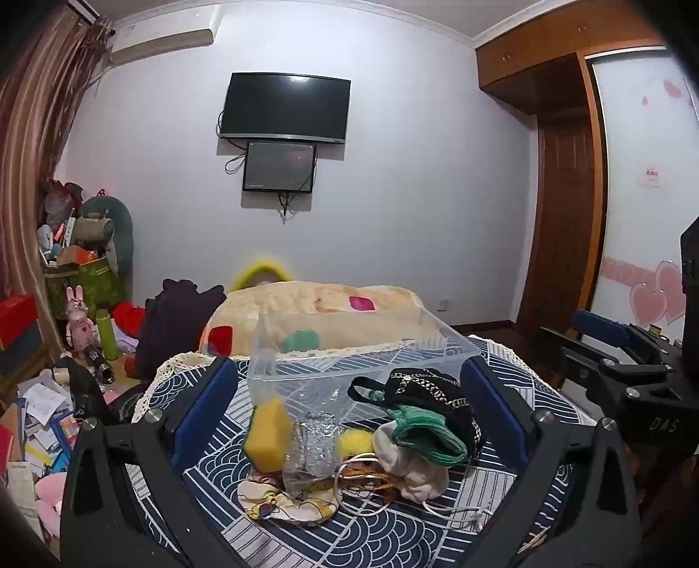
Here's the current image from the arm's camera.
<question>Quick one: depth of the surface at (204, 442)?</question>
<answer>approximately 2.9 in</answer>
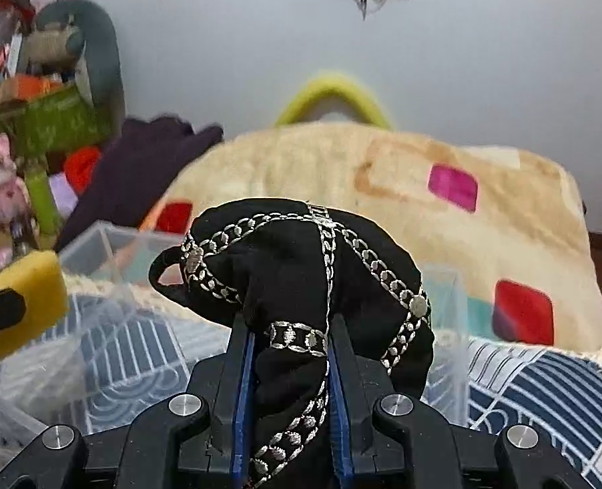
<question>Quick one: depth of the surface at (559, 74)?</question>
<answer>approximately 44.4 in</answer>
